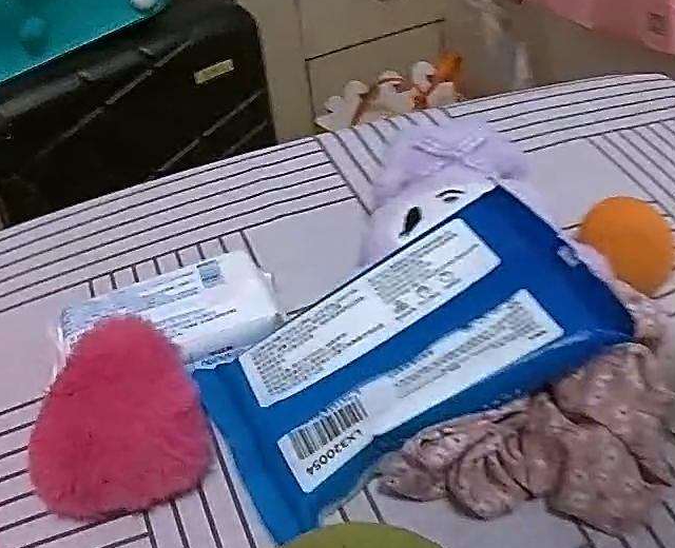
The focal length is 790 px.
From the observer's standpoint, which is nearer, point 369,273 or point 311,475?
point 311,475

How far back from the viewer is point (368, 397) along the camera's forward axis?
0.752 ft

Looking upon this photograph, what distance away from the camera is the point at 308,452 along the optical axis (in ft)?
0.734

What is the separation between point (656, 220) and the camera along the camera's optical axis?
27.9cm

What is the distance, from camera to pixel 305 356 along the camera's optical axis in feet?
0.822

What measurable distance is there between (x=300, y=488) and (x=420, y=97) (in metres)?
1.047

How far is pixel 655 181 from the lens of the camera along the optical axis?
0.350 meters

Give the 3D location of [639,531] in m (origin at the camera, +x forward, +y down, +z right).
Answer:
(0.218, 0.077, 0.092)

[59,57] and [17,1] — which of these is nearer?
[17,1]

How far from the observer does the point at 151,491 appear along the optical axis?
9.06 inches

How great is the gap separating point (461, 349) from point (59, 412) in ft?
0.406

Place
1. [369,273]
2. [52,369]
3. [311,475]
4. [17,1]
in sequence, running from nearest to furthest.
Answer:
[311,475]
[369,273]
[52,369]
[17,1]

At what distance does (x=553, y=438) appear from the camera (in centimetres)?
21.4

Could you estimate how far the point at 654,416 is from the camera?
213mm

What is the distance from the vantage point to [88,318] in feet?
0.910

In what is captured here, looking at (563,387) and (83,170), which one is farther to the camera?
(83,170)

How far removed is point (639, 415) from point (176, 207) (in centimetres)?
23.0

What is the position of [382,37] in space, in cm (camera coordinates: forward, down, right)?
(120.6, -37.6, 6.7)

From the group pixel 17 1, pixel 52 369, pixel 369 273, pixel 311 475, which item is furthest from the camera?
pixel 17 1

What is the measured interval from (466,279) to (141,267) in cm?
15.0

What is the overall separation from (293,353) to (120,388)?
0.057 meters

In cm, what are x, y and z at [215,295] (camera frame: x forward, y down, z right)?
(28.1, 0.7, -4.4)

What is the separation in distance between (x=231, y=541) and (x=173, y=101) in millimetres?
695
